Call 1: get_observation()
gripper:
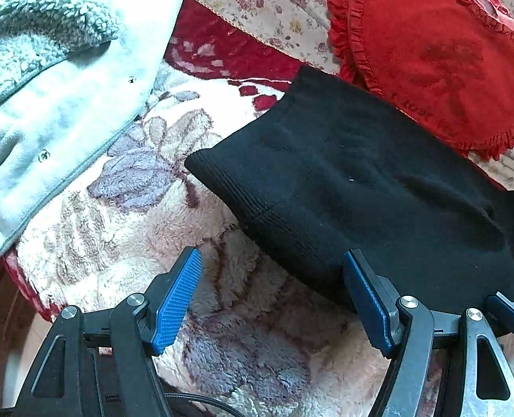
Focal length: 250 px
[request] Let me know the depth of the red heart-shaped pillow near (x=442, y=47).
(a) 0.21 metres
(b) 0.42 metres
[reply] a
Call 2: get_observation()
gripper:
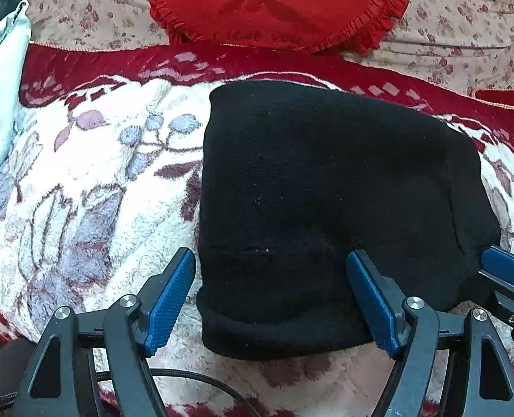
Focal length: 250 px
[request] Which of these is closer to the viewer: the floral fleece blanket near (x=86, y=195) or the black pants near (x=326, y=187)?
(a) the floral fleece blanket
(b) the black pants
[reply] b
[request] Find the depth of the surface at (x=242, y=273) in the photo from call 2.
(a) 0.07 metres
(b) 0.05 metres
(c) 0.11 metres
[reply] c
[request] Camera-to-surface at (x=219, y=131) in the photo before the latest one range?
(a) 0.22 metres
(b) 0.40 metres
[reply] a
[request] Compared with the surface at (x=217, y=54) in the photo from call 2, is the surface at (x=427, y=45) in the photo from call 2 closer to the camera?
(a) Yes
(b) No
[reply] b
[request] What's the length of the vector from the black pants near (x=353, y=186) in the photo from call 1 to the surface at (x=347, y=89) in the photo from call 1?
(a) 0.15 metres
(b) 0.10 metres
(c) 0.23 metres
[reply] a
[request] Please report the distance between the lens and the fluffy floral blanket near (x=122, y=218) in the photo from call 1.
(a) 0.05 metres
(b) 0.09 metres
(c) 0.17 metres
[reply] c
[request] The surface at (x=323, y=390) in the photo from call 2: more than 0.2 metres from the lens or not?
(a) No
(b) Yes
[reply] a
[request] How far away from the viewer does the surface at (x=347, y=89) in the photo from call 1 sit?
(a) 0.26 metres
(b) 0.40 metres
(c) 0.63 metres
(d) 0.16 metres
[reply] a
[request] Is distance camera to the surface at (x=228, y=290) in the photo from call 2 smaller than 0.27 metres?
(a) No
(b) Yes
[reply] b
